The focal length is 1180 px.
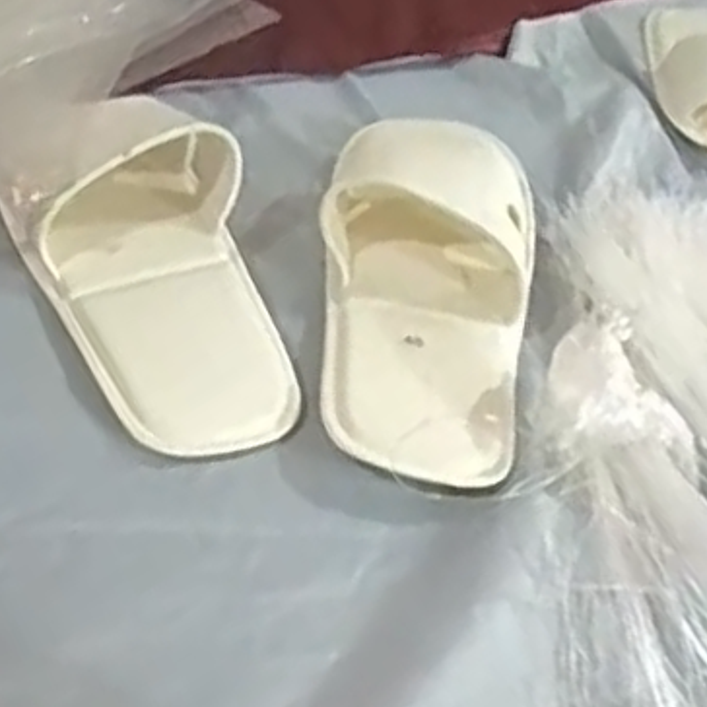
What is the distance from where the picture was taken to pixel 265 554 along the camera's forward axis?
0.49 meters

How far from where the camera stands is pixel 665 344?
59.5 centimetres

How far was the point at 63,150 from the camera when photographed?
0.60 metres

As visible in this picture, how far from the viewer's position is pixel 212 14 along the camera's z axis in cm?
79.9

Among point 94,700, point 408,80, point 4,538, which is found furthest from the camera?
point 408,80

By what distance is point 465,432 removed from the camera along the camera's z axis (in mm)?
546

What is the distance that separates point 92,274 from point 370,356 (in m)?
0.14

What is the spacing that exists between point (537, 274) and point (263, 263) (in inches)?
5.81

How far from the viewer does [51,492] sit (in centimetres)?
49.5

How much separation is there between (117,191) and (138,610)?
0.25 m

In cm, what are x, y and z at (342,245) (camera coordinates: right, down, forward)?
(-0.6, -5.8, 62.8)

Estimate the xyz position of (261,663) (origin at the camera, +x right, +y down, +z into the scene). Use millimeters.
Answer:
(-35, 115, 453)

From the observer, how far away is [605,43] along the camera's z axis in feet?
2.98

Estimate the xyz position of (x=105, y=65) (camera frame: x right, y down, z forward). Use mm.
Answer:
(-143, -166, 659)

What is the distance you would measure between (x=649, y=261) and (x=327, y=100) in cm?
23.3

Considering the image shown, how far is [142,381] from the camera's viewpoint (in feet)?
1.77

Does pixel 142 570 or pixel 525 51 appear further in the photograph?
pixel 525 51

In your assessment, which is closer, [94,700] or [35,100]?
[94,700]

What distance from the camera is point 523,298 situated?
632 mm

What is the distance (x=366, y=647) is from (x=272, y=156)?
0.34 metres

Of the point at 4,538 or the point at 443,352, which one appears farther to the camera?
the point at 443,352

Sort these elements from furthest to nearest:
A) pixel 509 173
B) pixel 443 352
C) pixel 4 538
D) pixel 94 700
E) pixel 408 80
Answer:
pixel 408 80, pixel 509 173, pixel 443 352, pixel 4 538, pixel 94 700

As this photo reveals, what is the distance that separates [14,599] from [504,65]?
20.98 inches
